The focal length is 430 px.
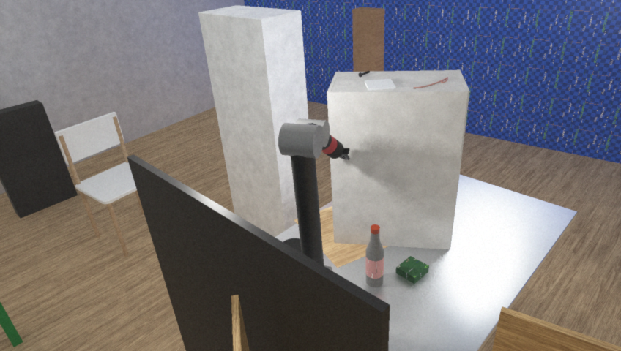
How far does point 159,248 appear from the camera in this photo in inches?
52.15

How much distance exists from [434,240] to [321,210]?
20.24 inches

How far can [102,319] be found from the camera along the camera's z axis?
246.4 cm

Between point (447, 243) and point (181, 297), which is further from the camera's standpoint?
point (447, 243)

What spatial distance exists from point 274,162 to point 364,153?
124.4cm

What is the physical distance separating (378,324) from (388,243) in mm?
991

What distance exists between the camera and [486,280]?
1.459 meters

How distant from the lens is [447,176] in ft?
4.802

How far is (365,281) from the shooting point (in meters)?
1.493

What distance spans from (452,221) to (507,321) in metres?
0.790

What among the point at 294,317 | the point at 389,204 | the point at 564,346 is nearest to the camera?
the point at 564,346

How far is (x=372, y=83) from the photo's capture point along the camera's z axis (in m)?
1.419

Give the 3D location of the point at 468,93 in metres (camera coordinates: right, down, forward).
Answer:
(0.484, -0.253, 1.317)

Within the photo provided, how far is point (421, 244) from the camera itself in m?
1.620

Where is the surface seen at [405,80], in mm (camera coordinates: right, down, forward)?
(319, -319, 1445)

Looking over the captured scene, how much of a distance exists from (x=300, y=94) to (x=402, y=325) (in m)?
1.632

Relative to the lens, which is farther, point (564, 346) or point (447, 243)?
point (447, 243)

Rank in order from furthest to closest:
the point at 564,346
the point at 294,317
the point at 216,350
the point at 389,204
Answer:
the point at 389,204 > the point at 216,350 > the point at 294,317 > the point at 564,346

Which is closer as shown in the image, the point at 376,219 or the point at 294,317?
the point at 294,317

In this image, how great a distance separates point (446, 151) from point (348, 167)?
332mm

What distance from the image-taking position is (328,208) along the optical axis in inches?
75.07

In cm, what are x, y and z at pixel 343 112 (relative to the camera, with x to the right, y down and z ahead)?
(10.7, -20.6, 141.5)

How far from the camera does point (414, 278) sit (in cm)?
145.6
